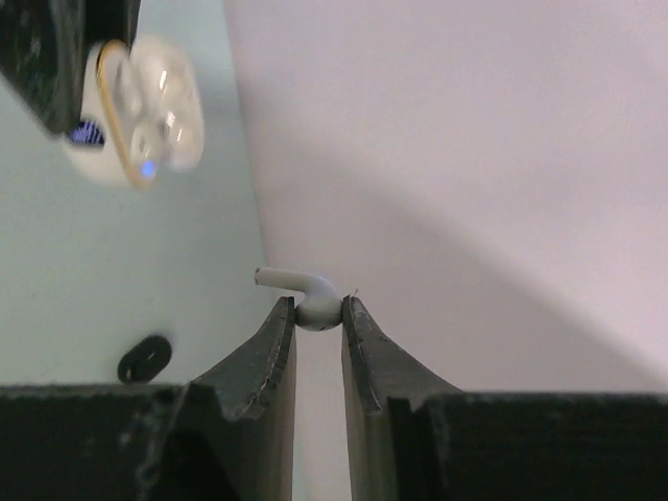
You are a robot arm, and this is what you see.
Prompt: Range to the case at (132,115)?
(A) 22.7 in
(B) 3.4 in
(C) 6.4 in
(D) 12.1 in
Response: (C) 6.4 in

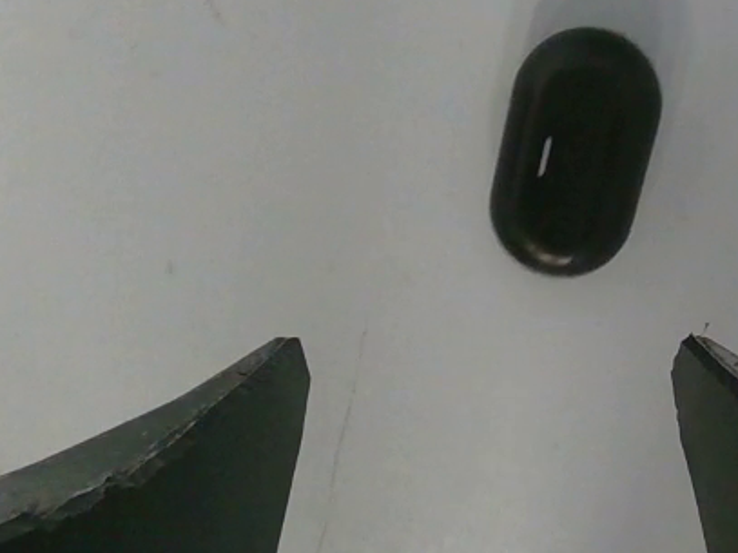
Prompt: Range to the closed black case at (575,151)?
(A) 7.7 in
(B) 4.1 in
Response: (A) 7.7 in

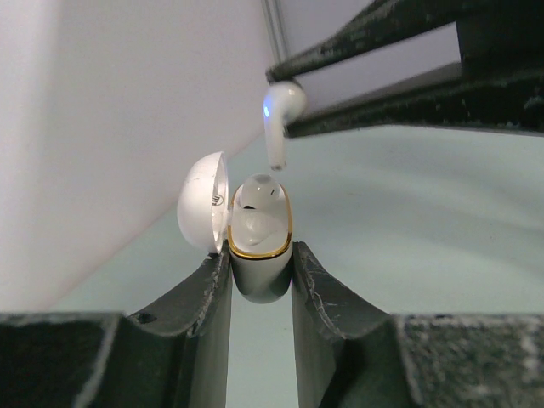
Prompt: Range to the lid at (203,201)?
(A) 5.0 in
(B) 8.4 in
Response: (A) 5.0 in

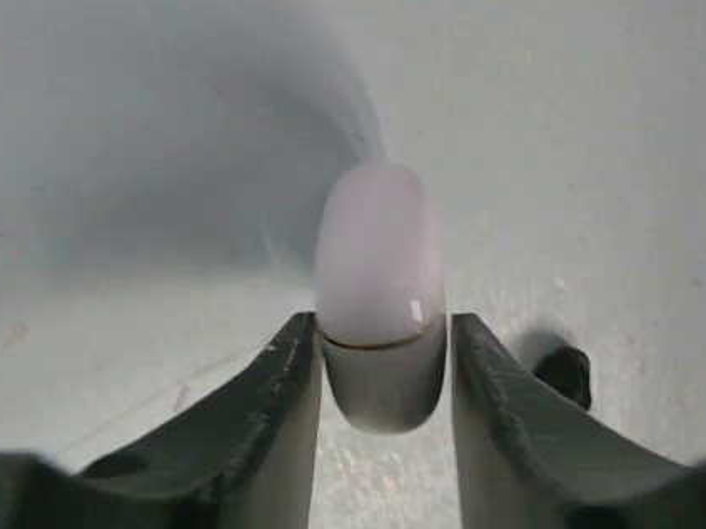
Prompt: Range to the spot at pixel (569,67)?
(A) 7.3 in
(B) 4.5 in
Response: (A) 7.3 in

